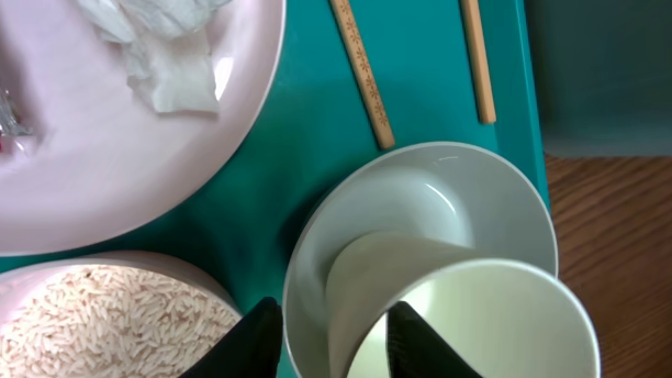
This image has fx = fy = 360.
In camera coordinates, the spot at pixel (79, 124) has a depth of 5.4 in.
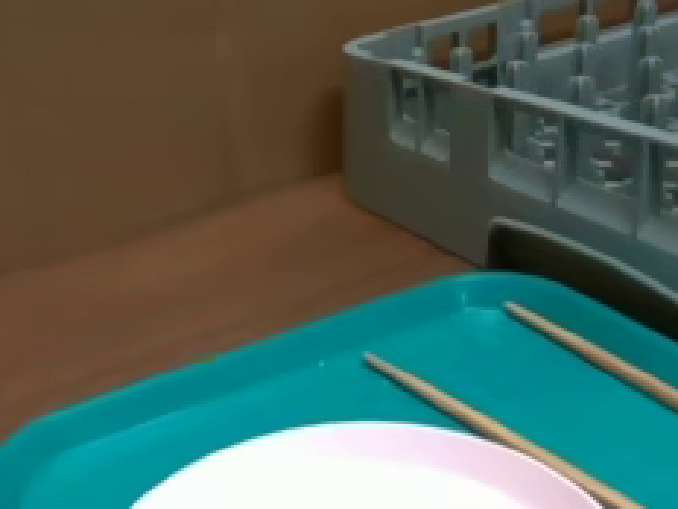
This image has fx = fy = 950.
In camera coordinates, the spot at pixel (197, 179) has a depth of 25.9 in.
